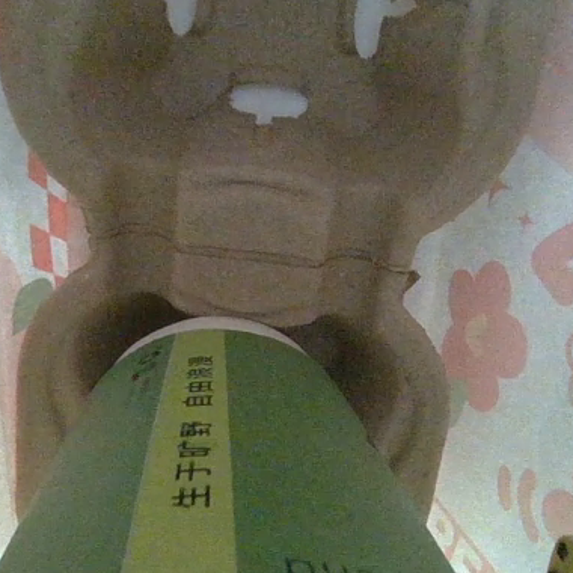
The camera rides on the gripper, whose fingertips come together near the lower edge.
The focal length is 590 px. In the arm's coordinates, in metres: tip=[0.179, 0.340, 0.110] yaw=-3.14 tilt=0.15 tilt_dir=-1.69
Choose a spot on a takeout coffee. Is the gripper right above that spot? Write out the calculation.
Takeout coffee: at (252, 525)
Going straight down, the gripper lands at: (246, 363)
Error right in the image ≈ 0.000 m
Error up in the image ≈ 0.023 m (measured parallel to the ground, though from here the point appears below the landing spot)
Image right, in the arm's axes = (cos(yaw), sin(yaw)) = (cos(-3.14), sin(-3.14)) = (-1.000, -0.002)
Image up, in the arm's axes = (-sin(yaw), cos(yaw)) = (0.002, -1.000)
Move = error right × image right + error up × image up = 0.000 × (-1.000, -0.002) + 0.023 × (0.002, -1.000) = (0.000, -0.023) m
New position = tip + move = (0.179, 0.340) + (0.000, -0.023) = (0.179, 0.317) m
Distance to move = √(0.000² + (-0.023)²) = 0.023 m
Lined up (within 0.02 m)? 0.023 ≥ 0.02, so no
